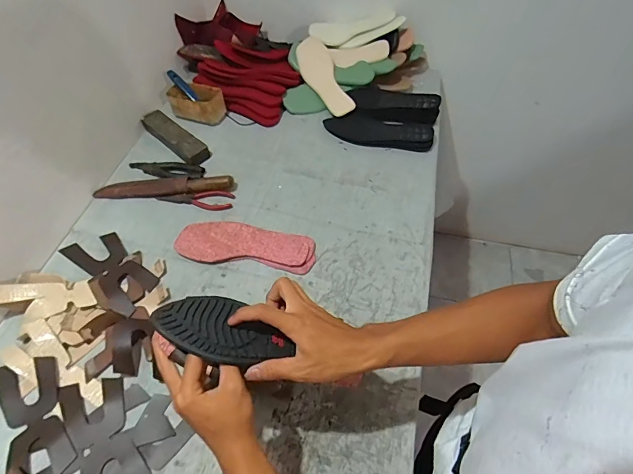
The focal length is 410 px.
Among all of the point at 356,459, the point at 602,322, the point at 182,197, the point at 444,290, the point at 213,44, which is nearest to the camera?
the point at 602,322

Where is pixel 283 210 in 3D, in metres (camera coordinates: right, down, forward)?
(-0.067, -0.055, 0.827)

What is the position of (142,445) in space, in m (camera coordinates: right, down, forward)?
(-0.239, 0.288, 0.583)

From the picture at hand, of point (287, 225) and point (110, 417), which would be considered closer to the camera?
point (110, 417)

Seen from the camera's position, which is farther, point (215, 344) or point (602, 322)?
point (215, 344)

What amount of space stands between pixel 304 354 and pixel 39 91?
63.8cm

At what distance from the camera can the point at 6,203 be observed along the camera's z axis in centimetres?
66.4

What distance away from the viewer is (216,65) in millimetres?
1001

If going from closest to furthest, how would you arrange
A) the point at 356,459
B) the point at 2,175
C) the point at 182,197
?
the point at 356,459 < the point at 2,175 < the point at 182,197

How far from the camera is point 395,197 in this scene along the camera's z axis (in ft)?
2.719

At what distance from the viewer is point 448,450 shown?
509 mm

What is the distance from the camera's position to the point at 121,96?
2.927 feet

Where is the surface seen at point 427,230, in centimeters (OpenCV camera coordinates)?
(21.4, -1.2, 77.3)

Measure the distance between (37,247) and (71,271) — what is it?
0.070 meters

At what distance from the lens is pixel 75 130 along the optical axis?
0.784 meters

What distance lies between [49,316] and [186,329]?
1.162 ft

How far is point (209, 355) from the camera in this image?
439 millimetres

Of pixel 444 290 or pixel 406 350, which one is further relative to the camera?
pixel 444 290

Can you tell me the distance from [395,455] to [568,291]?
0.333 metres

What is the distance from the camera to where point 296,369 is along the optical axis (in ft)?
1.424

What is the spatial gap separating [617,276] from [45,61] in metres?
0.852

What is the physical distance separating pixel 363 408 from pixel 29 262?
61.1cm

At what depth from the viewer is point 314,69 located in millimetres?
1005
